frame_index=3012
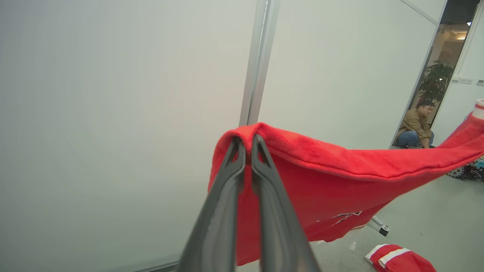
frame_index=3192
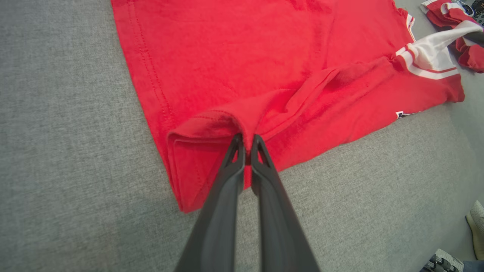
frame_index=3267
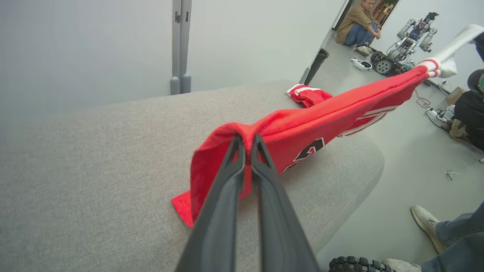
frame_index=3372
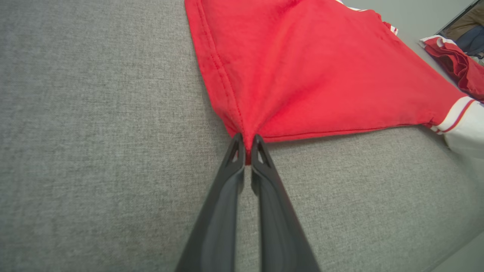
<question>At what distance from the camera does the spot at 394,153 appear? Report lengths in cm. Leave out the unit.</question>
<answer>18.2</answer>
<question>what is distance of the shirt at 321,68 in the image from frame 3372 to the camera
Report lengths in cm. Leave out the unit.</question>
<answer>19.6</answer>
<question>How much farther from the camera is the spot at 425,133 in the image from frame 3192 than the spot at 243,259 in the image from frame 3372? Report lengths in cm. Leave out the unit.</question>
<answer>11.9</answer>
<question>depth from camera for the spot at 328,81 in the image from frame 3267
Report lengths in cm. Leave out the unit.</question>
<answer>196.4</answer>
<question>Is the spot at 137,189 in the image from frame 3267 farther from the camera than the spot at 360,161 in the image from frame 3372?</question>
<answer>Yep</answer>
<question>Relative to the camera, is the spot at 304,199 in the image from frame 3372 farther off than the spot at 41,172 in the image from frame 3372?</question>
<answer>Yep</answer>
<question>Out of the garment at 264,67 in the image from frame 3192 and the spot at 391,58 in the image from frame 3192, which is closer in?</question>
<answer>garment at 264,67 in the image from frame 3192</answer>
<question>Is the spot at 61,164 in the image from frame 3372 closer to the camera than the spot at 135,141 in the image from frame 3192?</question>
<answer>Yep</answer>
